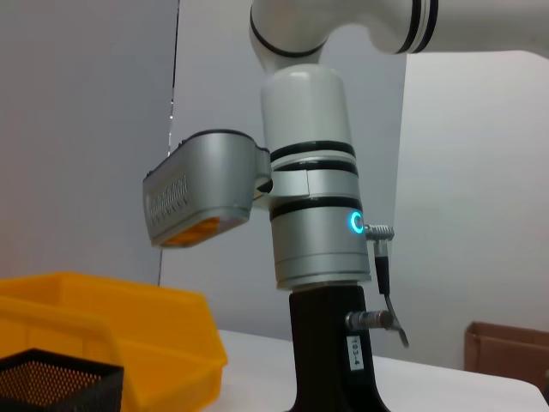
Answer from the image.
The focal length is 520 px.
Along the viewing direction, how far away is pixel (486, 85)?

257.6 cm

